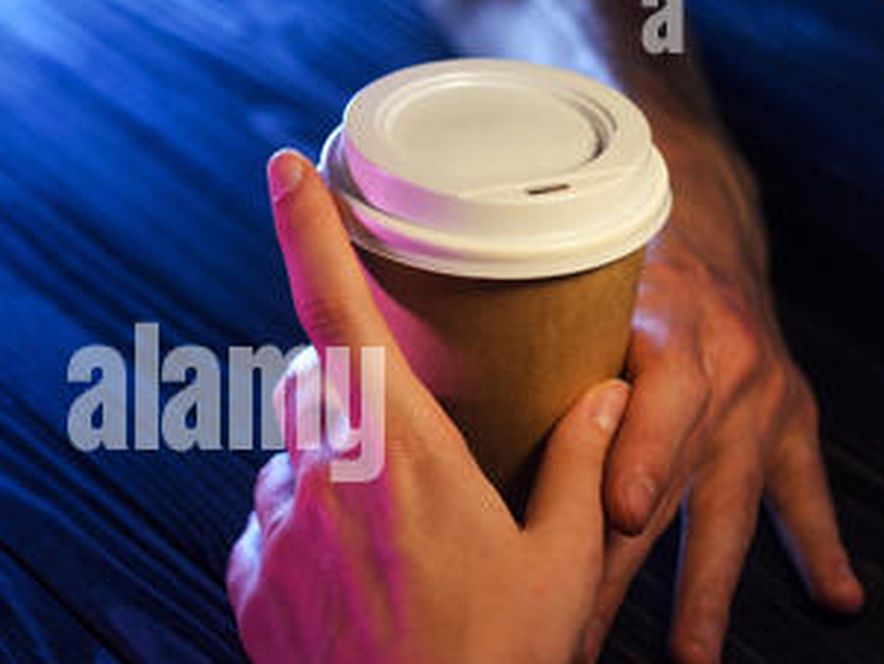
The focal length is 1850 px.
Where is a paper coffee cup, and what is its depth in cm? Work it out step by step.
Pixel: (503, 236)
Edges: (468, 60), (521, 506)
Size in the image = sqrt((521 - 468)**2 + (506 - 60)**2) = 449 px
Real size ~ 11.5 cm
Depth = focal length * real size / size in the image = 1850 * 11.5 / 449 = 47.4 cm
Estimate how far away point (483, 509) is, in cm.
48.5
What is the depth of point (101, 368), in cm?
63.3
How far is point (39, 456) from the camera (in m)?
0.60
